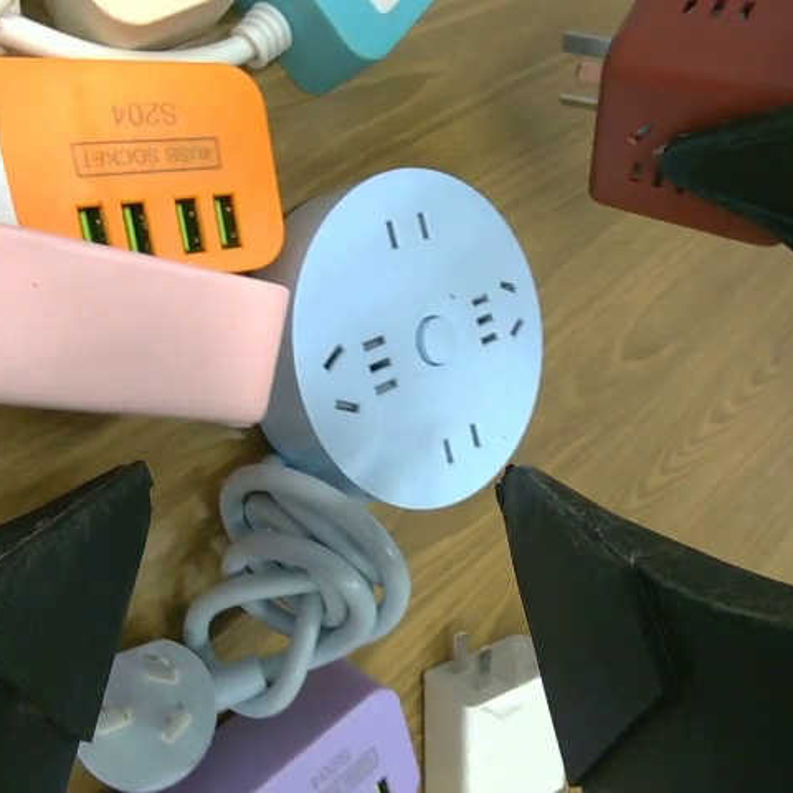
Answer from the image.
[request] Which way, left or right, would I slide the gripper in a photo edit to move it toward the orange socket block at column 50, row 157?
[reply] left
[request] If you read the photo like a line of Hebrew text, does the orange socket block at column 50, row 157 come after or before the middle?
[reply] after
